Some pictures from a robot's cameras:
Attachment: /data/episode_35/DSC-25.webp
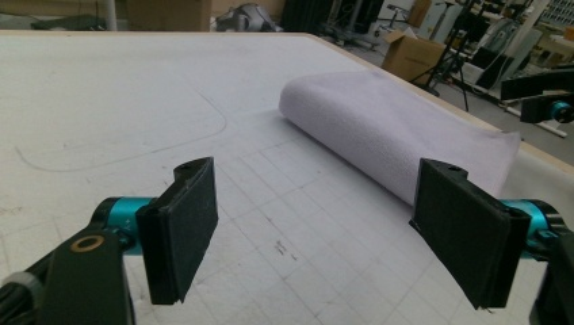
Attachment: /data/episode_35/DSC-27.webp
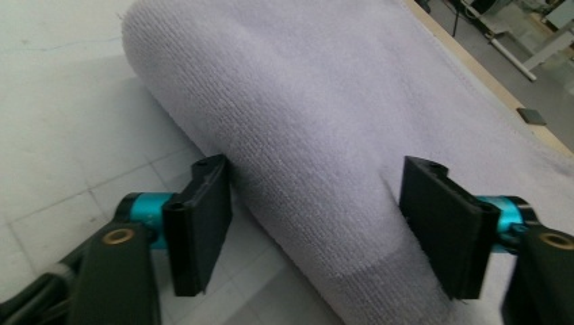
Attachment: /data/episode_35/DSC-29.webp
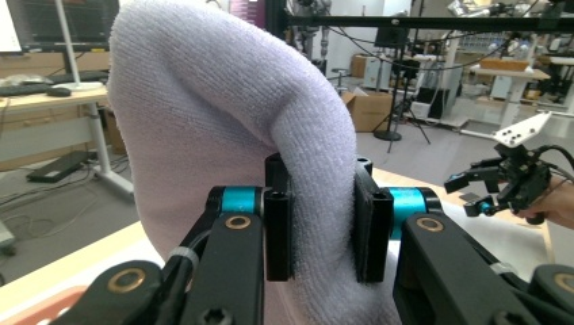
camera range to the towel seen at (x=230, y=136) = 9.7 centimetres
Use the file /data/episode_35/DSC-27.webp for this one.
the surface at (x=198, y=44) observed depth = 7.8 centimetres
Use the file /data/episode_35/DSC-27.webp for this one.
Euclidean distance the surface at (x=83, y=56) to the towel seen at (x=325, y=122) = 10.0 centimetres
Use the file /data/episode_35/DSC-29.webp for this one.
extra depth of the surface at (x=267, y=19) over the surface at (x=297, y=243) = 131.8 centimetres
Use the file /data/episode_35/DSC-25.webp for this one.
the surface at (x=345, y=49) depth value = 314.0 centimetres
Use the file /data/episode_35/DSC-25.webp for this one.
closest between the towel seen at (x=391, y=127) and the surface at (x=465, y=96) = The towel seen at (x=391, y=127)
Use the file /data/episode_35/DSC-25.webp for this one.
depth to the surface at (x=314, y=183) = 22.4 centimetres
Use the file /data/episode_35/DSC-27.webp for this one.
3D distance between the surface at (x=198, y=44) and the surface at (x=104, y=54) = 6.4 centimetres
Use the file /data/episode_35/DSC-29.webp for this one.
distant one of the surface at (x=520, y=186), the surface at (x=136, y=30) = The surface at (x=520, y=186)
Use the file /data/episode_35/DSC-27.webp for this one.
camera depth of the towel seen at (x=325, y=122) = 8.4 centimetres
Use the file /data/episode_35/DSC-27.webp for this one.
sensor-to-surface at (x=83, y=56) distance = 11.3 centimetres
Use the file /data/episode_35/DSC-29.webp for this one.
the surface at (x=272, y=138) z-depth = 9.1 centimetres
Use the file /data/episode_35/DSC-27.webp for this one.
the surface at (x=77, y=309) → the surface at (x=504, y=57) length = 311.1 centimetres
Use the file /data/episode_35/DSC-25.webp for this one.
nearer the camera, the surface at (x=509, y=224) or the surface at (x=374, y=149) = The surface at (x=509, y=224)
